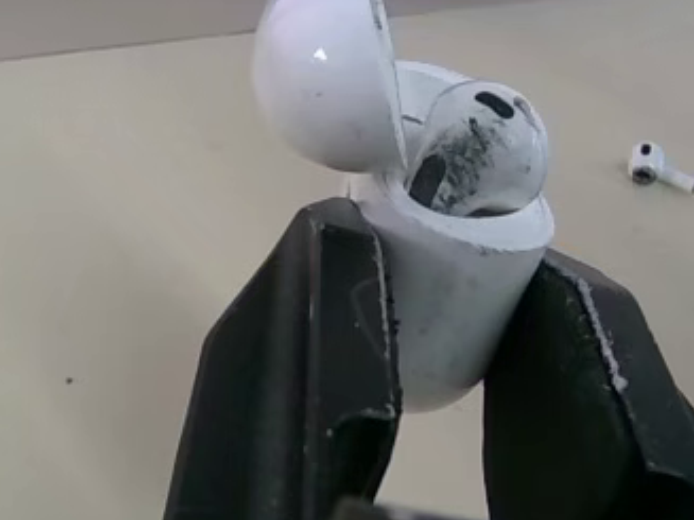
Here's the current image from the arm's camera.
What's the distance to the earbud at 480,166 from the camera position? Roughly is fine.
Answer: 8 cm
